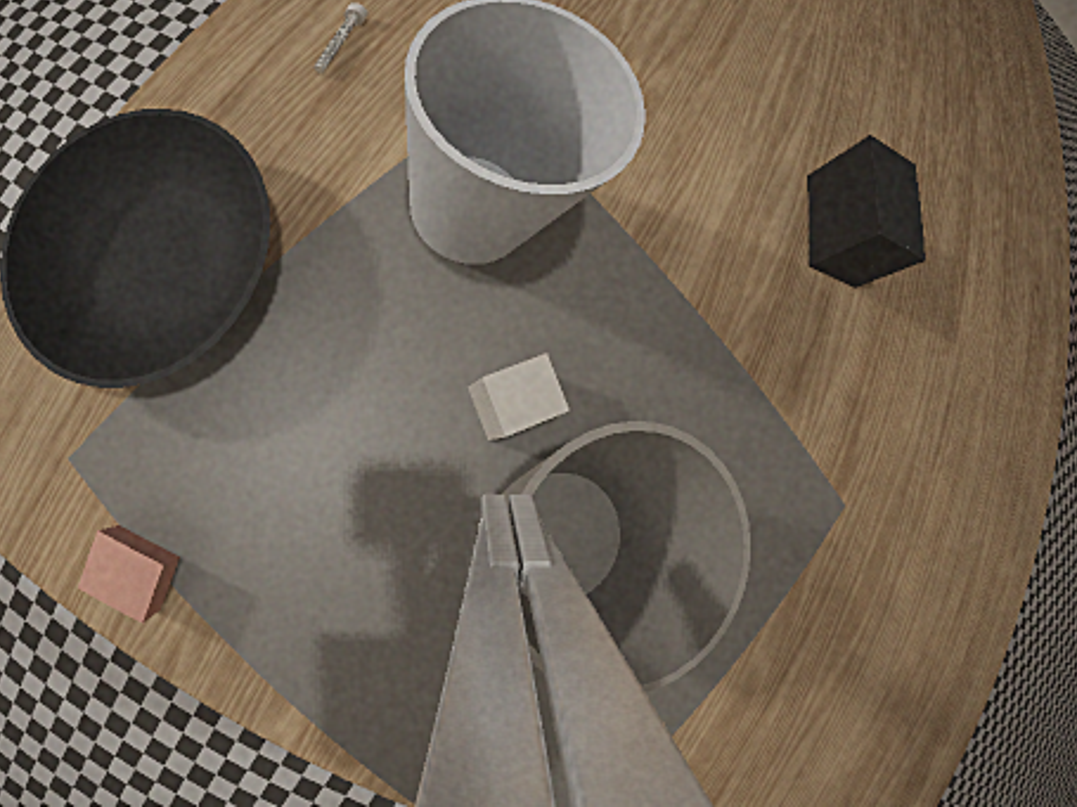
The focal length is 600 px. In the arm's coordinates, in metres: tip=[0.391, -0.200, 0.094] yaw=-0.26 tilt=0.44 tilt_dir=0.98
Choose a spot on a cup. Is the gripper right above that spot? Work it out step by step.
Cup: pixel (645, 540)
Spot straight below the gripper: (452, 491)
Gap right in the picture: about 0.078 m
Gap up in the picture: about -0.020 m
Picture right, in the arm's axes = (cos(yaw), sin(yaw)) = (cos(-0.26), sin(-0.26)) = (0.966, -0.257)
Picture up, in the arm's axes = (-sin(yaw), cos(yaw)) = (0.257, 0.966)
Move = gap right * picture right + gap up * picture up = 0.078 * (0.966, -0.257) + (-0.020) * (0.257, 0.966) = (0.070, -0.039) m
Goal = tip + move = (0.391, -0.200) + (0.070, -0.039) = (0.461, -0.239) m
Length of the move = sqrt(0.070^2 + (-0.039)^2) = 0.080 m
Lined up (within 0.02 m)? 0.080 >= 0.02, so no
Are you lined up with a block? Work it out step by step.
Block: pixel (517, 398)
Spot straight below the gripper: (452, 491)
Gap right in the picture: about 0.019 m
Gap up in the picture: about 0.036 m
Picture right, in the arm's axes = (cos(yaw), sin(yaw)) = (cos(-0.26), sin(-0.26)) = (0.966, -0.257)
Picture up, in the arm's axes = (-sin(yaw), cos(yaw)) = (0.257, 0.966)
Move = gap right * picture right + gap up * picture up = 0.019 * (0.966, -0.257) + 0.036 * (0.257, 0.966) = (0.028, 0.030) m
Goal = tip + move = (0.391, -0.200) + (0.028, 0.030) = (0.419, -0.170) m
Length of the move = sqrt(0.028^2 + 0.030^2) = 0.041 m
Lined up (within 0.02 m)? 0.041 >= 0.02, so no
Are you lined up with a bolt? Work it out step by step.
Bolt: pixel (342, 34)
Spot straight below the gripper: (452, 491)
Gap right in the picture: about -0.061 m
Gap up in the picture: about 0.214 m
Picture right, in the arm's axes = (cos(yaw), sin(yaw)) = (cos(-0.26), sin(-0.26)) = (0.966, -0.257)
Picture up, in the arm's axes = (-sin(yaw), cos(yaw)) = (0.257, 0.966)
Move = gap right * picture right + gap up * picture up = -0.061 * (0.966, -0.257) + 0.214 * (0.257, 0.966) = (-0.004, 0.222) m
Goal = tip + move = (0.391, -0.200) + (-0.004, 0.222) = (0.387, 0.022) m
Length of the move = sqrt((-0.004)^2 + 0.222^2) = 0.222 m
Lined up (within 0.02 m)? 0.222 >= 0.02, so no
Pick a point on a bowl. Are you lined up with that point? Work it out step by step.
Bowl: pixel (133, 247)
Spot straight below the gripper: (452, 491)
Gap right in the picture: about -0.143 m
Gap up in the picture: about 0.098 m
Picture right, in the arm's axes = (cos(yaw), sin(yaw)) = (cos(-0.26), sin(-0.26)) = (0.966, -0.257)
Picture up, in the arm's axes = (-sin(yaw), cos(yaw)) = (0.257, 0.966)
Move = gap right * picture right + gap up * picture up = -0.143 * (0.966, -0.257) + 0.098 * (0.257, 0.966) = (-0.113, 0.131) m
Goal = tip + move = (0.391, -0.200) + (-0.113, 0.131) = (0.278, -0.069) m
Length of the move = sqrt((-0.113)^2 + 0.131^2) = 0.173 m
Lined up (within 0.02 m)? 0.173 >= 0.02, so no
